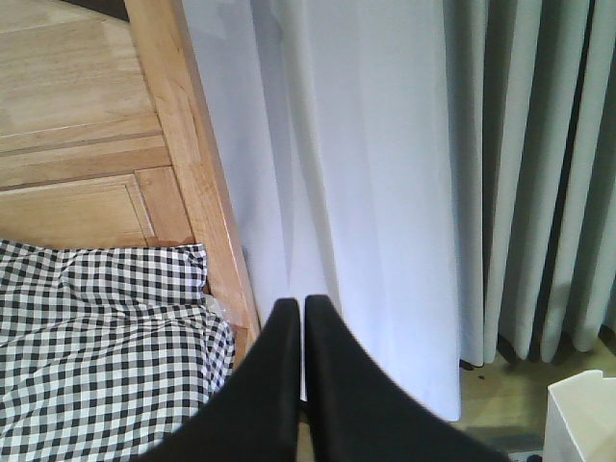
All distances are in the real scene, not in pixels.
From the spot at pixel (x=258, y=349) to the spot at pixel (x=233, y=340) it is 0.788 m.
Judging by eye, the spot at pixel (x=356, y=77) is 0.803 m from the camera.
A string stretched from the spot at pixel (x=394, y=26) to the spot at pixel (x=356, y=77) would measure 0.097 m.
